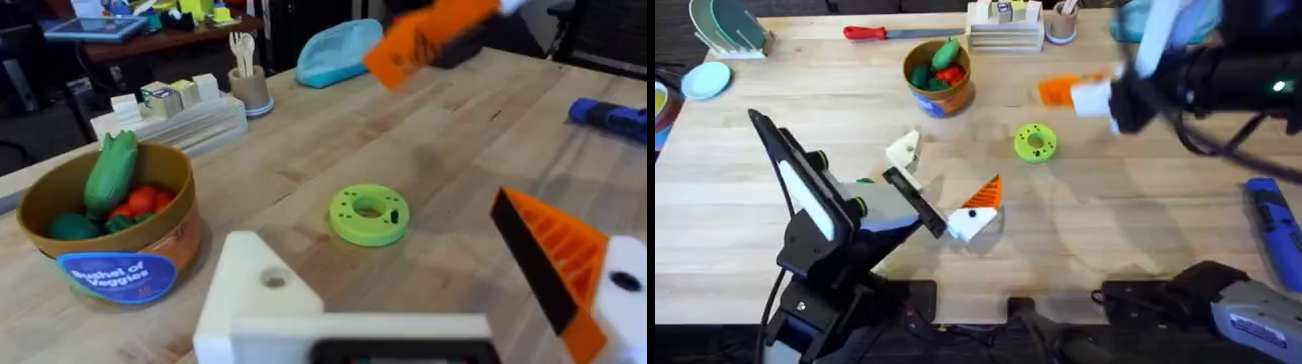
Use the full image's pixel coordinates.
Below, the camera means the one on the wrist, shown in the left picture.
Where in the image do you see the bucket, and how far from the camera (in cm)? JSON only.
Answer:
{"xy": [119, 238], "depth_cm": 27.2}

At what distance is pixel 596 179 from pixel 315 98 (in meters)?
0.45

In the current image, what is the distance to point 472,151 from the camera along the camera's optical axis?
0.53 meters

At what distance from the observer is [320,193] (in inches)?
18.20

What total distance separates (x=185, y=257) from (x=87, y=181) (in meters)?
0.12

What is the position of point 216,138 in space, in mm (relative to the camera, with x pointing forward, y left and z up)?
(551, 156, 71)

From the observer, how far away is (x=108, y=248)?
27.3 cm

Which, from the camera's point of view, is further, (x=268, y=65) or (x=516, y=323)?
(x=268, y=65)

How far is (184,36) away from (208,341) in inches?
59.10

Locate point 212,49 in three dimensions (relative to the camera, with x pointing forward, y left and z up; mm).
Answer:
(3146, 931, 1168)

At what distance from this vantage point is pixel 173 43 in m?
1.36

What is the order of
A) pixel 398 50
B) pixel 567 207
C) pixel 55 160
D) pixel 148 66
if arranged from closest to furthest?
1. pixel 398 50
2. pixel 567 207
3. pixel 55 160
4. pixel 148 66

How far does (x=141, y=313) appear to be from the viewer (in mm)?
330

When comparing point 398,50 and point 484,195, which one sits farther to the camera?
point 484,195

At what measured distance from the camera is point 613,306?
0.10 metres

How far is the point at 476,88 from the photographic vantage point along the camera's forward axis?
713 mm

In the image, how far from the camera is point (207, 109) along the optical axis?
54.8 centimetres

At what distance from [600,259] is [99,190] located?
0.37 meters
